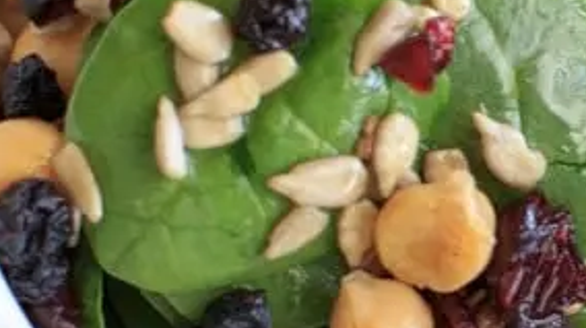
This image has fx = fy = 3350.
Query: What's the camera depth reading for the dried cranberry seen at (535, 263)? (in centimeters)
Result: 31.6 centimetres
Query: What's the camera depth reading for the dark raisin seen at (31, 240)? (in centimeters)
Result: 31.1 centimetres
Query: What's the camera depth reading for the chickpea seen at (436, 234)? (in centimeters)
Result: 31.1 centimetres
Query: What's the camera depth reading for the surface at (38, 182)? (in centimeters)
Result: 31.2 centimetres
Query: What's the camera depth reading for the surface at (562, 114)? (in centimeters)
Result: 32.4 centimetres
